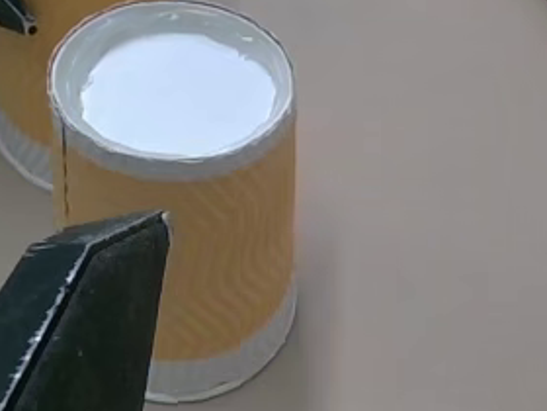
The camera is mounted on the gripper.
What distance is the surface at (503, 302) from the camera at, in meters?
0.239 m
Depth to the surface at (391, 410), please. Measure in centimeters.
21.3 cm
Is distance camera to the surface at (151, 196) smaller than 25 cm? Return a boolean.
True
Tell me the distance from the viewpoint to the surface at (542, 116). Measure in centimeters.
29.6 cm
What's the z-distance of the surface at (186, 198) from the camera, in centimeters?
17.1 cm
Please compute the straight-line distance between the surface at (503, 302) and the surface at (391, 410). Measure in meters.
0.054 m
